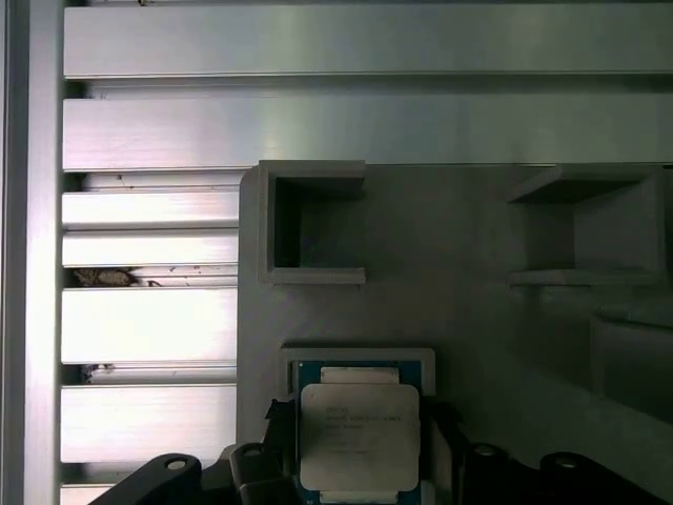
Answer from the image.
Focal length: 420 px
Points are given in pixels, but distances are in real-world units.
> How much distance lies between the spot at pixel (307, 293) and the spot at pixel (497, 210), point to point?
roughly 8.3 cm
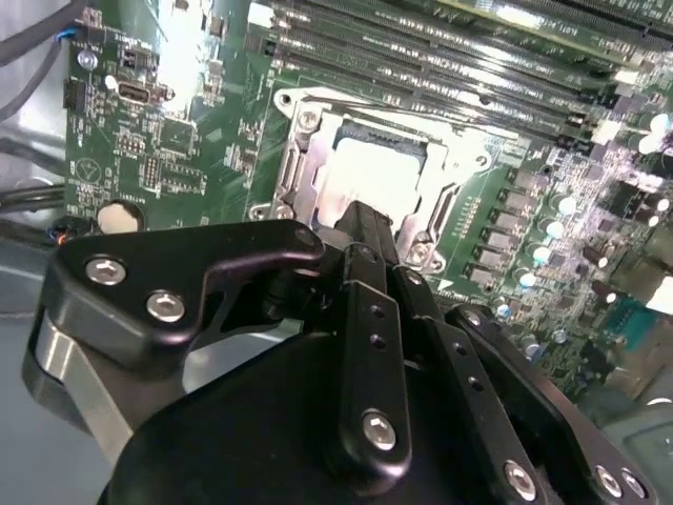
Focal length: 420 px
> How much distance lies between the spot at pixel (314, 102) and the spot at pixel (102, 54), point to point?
roughly 9.6 cm
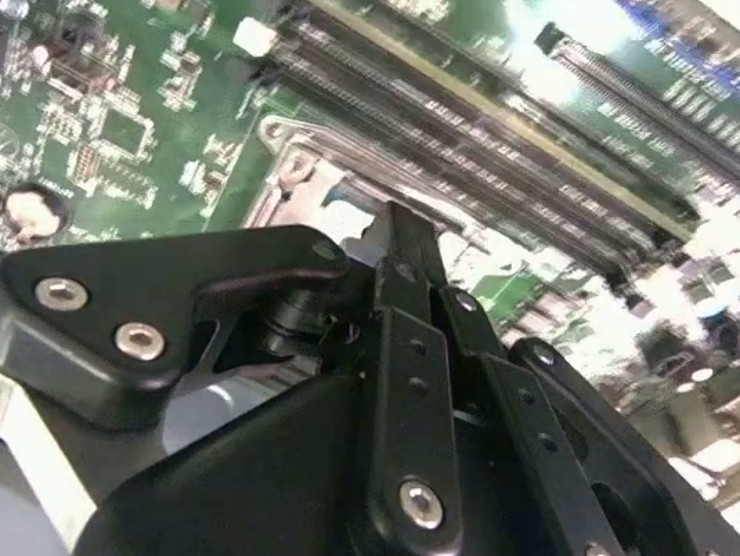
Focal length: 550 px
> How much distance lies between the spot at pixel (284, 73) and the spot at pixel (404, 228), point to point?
roughly 6.4 cm
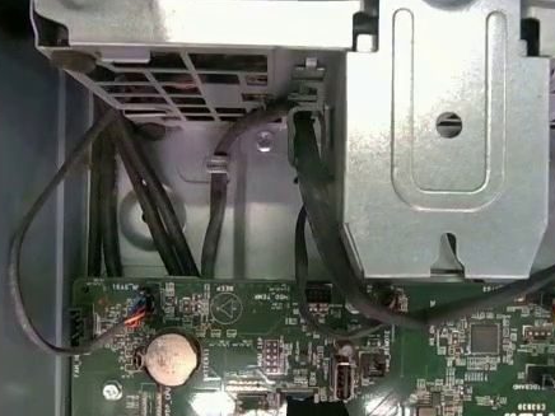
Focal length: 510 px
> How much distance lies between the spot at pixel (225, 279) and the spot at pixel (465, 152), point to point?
roughly 11.2 cm
